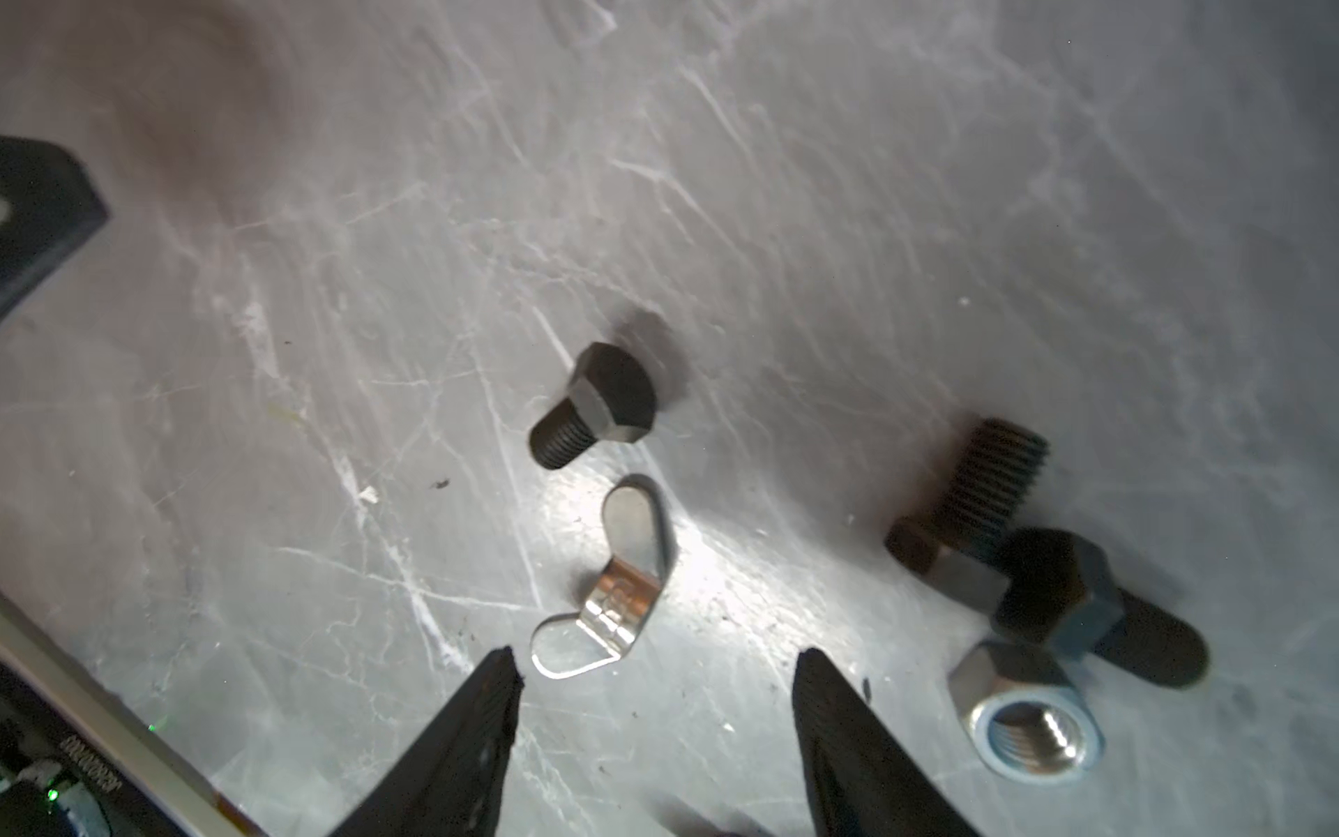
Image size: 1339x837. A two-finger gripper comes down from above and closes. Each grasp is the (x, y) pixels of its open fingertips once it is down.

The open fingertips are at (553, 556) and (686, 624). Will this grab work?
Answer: Yes

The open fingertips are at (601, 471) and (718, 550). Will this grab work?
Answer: No

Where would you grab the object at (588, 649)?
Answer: [[562, 545], [687, 633]]

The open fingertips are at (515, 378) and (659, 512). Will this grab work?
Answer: No

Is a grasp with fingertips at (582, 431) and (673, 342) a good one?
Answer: Yes

